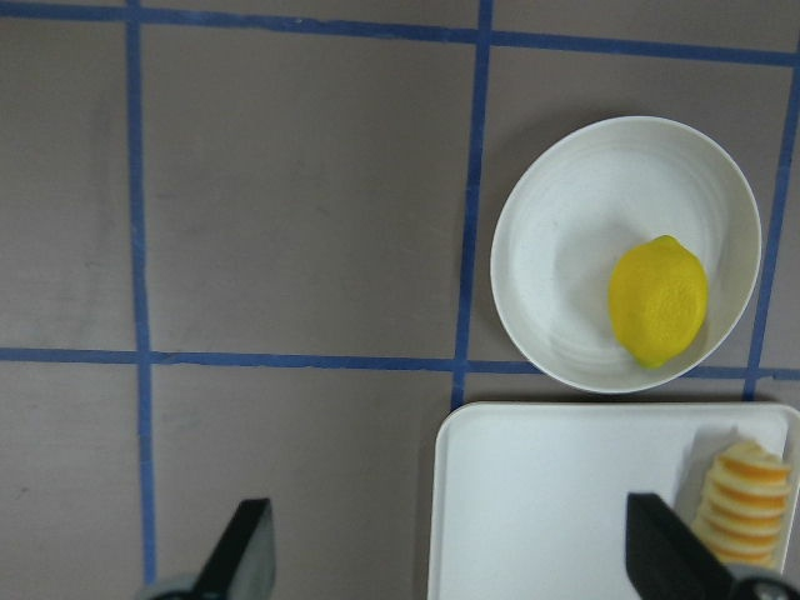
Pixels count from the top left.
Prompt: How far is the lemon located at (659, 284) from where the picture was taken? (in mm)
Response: 387 mm

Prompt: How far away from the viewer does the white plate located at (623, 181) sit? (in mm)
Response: 422 mm

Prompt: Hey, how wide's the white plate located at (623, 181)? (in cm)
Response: 19.7 cm

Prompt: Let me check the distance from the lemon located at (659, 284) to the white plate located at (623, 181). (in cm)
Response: 8.4 cm

